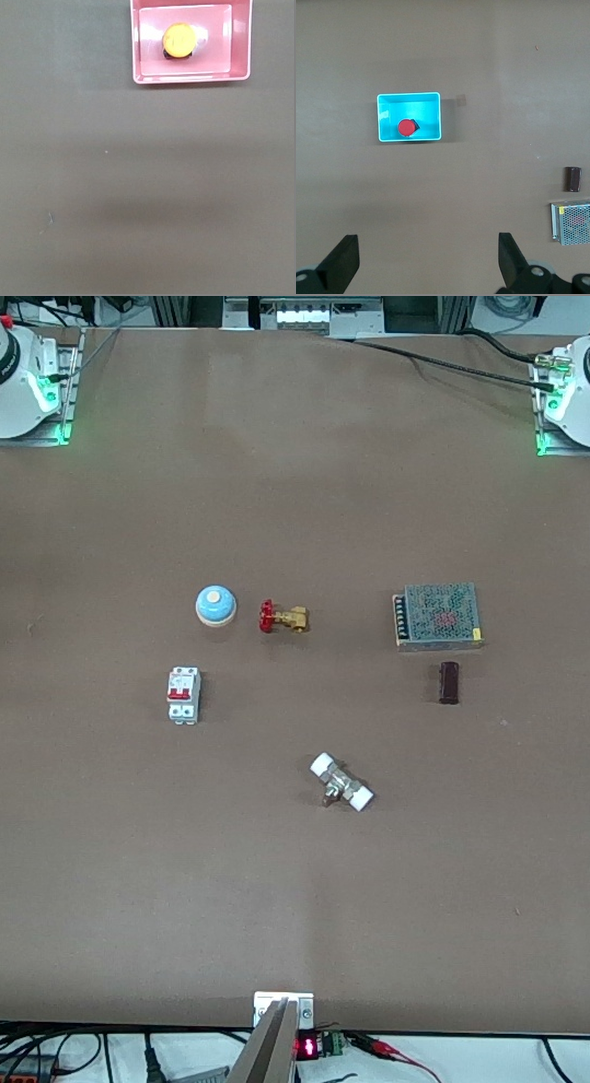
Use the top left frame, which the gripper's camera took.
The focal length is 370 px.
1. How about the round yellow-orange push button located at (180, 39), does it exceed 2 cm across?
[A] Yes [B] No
[A]
